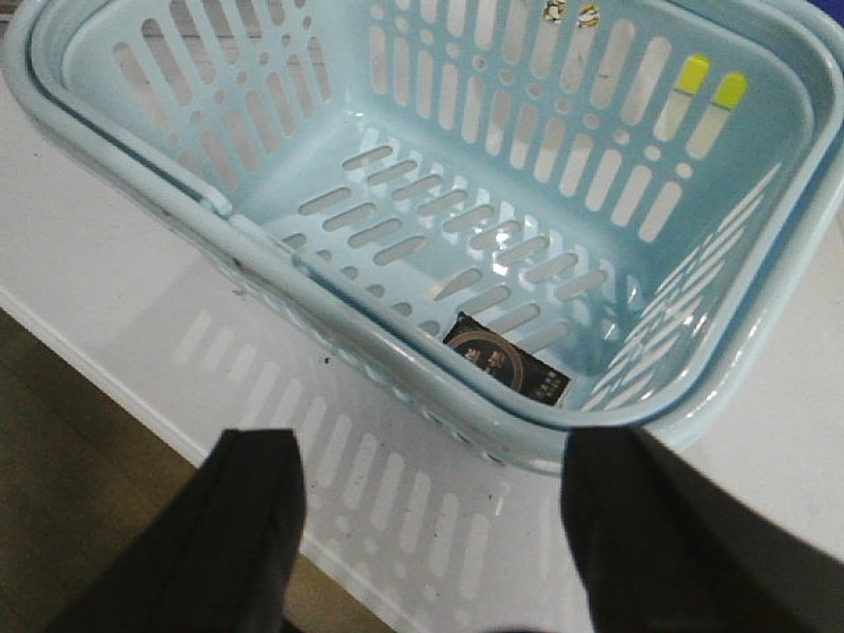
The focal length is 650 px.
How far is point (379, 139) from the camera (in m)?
0.47
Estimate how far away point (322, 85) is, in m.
0.45
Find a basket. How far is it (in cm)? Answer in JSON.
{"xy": [604, 181], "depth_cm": 39.4}
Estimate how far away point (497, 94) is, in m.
0.40
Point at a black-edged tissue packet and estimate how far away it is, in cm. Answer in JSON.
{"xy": [511, 365], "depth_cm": 36.5}
